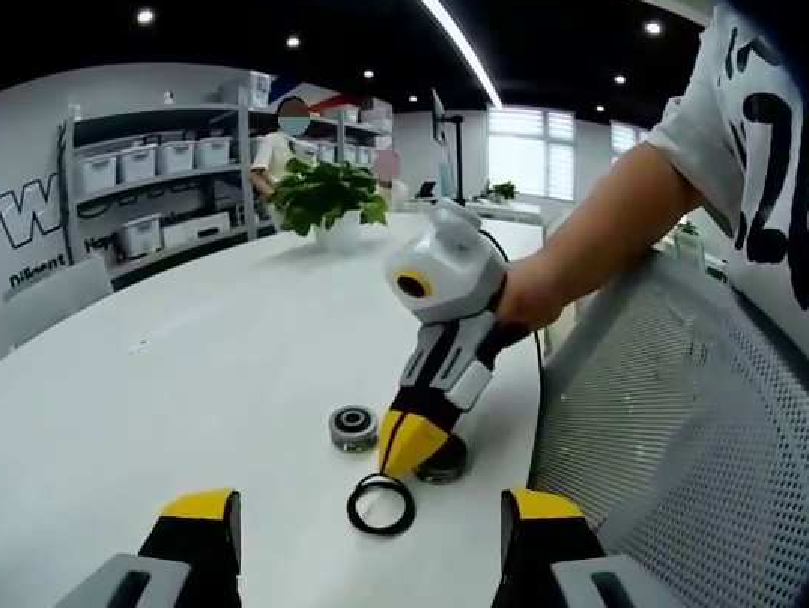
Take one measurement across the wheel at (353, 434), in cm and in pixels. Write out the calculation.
Real size ≈ 4.0 cm
Edge pixels: (353, 405), (353, 452)
Apparent size = 452 - 405 = 47 px
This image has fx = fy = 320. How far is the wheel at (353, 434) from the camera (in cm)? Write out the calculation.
Distance = focal length · real size / apparent size = 320 · 4.0 / 47 = 27.2 cm
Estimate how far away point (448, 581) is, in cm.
15.4
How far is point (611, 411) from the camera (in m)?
0.218
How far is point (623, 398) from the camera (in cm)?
21.1
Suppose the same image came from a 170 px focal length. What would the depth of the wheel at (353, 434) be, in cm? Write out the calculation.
Distance = focal length · real size / apparent size = 170 · 4.0 / 47 = 14.5 cm
